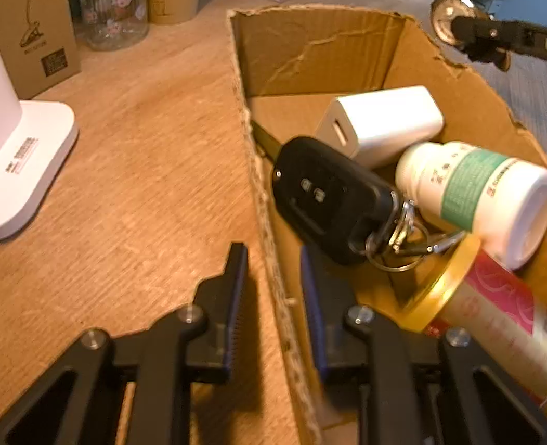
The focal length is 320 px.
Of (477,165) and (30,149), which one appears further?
(30,149)

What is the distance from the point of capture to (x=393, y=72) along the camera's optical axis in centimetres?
19.6

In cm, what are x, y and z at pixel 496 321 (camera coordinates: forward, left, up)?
(7.8, -6.8, -3.4)

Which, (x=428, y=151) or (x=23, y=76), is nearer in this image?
(x=428, y=151)

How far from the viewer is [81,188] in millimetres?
150

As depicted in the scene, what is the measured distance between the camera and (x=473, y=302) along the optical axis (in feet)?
0.27

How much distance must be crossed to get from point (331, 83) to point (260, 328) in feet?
0.55

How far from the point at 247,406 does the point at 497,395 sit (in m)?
0.09

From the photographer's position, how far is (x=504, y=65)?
0.19 m

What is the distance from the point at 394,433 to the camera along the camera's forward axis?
1.87 inches

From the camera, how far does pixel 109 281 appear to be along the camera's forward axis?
0.419 feet

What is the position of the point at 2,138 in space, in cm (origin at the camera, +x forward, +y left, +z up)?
(13.9, 16.8, 4.3)

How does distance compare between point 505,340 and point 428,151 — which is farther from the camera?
point 428,151

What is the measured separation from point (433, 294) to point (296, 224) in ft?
0.23

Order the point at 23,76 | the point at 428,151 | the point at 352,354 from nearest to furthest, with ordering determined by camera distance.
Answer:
the point at 352,354, the point at 428,151, the point at 23,76

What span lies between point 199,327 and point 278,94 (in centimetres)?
17.1

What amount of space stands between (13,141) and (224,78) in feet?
0.52

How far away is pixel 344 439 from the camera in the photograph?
106mm

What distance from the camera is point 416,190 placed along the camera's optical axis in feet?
0.45

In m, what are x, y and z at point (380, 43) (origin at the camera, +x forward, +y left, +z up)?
(0.183, -0.074, 0.119)

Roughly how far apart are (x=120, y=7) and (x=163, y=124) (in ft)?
0.42

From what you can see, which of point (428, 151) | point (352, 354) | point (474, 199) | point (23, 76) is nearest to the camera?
point (352, 354)

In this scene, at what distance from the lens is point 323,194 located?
0.12 metres
